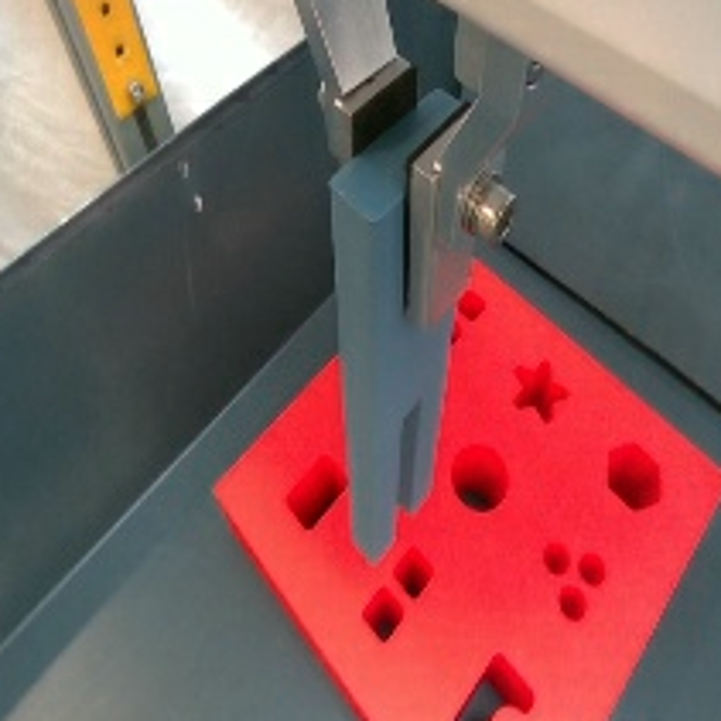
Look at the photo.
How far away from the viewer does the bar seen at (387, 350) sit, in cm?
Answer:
15.0 cm
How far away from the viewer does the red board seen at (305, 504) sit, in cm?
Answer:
34.8 cm
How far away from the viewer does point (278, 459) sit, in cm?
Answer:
33.8 cm
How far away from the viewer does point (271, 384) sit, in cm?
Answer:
42.6 cm
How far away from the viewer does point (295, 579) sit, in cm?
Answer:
30.3 cm
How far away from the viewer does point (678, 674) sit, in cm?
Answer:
31.2 cm
